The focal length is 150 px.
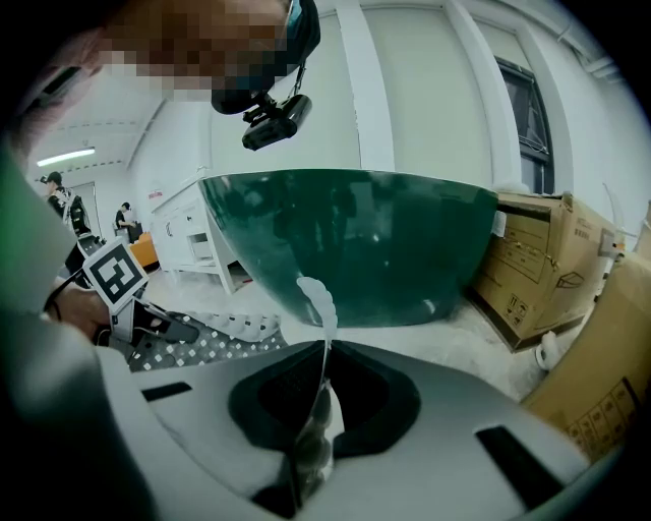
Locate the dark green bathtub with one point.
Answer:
(356,244)

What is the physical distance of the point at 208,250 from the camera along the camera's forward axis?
33.50 inches

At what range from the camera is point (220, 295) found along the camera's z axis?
761mm

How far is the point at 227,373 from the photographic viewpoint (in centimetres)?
5.2

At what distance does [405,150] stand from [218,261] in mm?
1300

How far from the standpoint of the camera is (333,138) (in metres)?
0.699

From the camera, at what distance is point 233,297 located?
0.726 metres

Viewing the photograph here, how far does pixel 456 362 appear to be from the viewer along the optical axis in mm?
296

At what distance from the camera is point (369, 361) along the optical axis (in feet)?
0.236

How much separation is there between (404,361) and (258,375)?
72 mm

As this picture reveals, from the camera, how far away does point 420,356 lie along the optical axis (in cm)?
34.6

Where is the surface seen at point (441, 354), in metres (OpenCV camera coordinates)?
(0.318, 0.255, 0.333)

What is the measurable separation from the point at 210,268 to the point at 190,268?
0.307m

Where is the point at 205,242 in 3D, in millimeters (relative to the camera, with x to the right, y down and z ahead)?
(-787, -133, 836)

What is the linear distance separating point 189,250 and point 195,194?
458 mm
